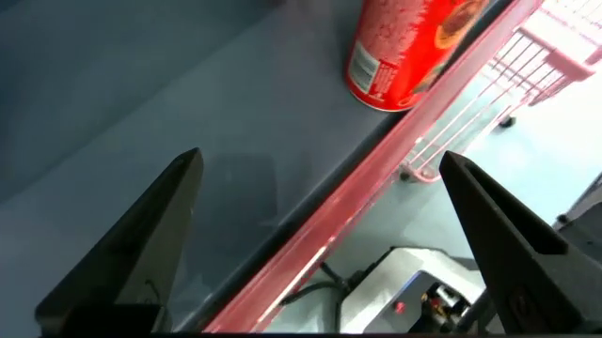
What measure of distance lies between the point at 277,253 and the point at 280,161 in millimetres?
60

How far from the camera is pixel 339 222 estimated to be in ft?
0.697

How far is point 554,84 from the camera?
60.4cm

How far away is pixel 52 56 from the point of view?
230mm

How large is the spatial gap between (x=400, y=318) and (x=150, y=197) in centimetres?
94.7

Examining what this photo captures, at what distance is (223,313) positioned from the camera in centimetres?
17.1

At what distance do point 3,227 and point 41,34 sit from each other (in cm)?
15.3

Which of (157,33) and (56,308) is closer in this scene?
(56,308)

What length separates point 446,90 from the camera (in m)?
0.254

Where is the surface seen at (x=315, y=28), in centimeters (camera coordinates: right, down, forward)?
(1.2, -12.0, 24.9)

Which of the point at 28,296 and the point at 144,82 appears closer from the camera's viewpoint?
the point at 28,296

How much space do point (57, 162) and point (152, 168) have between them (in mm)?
63

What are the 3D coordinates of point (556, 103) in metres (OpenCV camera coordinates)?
(1.138, -0.319, 1.350)

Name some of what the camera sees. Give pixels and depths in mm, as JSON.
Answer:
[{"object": "red can", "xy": [406, 52], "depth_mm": 177}]

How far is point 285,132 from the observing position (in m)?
0.213

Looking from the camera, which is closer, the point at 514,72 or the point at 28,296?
the point at 28,296

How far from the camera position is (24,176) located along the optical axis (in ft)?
0.643

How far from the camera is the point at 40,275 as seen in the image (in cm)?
17.5
